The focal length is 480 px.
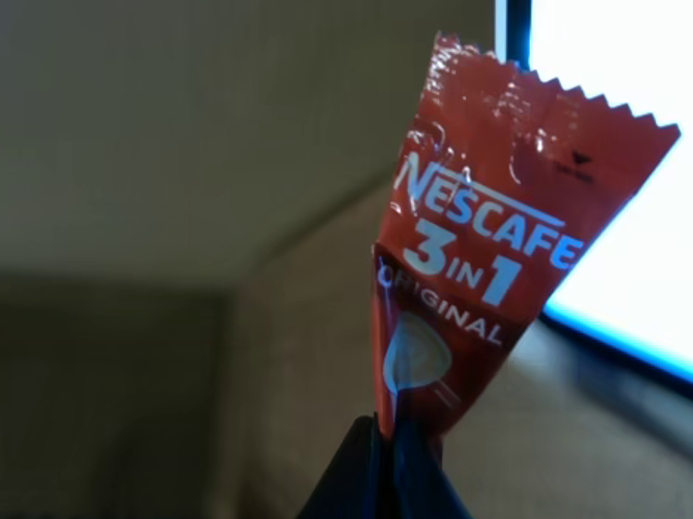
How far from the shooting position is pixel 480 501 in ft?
0.644

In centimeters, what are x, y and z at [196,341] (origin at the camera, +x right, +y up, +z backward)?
(-23.0, -12.8, -76.6)

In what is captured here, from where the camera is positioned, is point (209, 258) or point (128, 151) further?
point (209, 258)

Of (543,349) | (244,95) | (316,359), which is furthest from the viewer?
(316,359)

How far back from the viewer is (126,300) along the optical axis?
28.41 inches

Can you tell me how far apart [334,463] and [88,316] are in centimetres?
74.6

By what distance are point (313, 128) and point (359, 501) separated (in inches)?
10.02

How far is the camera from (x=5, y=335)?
2.243 ft

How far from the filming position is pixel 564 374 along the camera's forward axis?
0.167m

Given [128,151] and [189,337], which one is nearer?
[128,151]

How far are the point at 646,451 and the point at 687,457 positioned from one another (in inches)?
0.48

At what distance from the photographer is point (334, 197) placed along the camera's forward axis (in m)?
0.372

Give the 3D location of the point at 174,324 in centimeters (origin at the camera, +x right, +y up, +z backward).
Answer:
(-26.0, -9.8, -75.7)

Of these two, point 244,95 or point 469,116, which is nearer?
point 469,116

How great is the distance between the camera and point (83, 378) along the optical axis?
0.715 metres

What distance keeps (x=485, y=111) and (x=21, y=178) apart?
0.394 meters

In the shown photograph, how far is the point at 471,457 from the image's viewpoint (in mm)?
205

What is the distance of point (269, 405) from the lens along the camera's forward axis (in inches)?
18.02

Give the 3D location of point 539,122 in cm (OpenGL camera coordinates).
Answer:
(2.7, 1.9, -6.5)

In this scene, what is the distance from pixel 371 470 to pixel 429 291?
2.8 cm

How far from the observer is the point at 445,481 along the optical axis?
66 mm

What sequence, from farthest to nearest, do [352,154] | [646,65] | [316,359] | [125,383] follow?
1. [125,383]
2. [316,359]
3. [352,154]
4. [646,65]
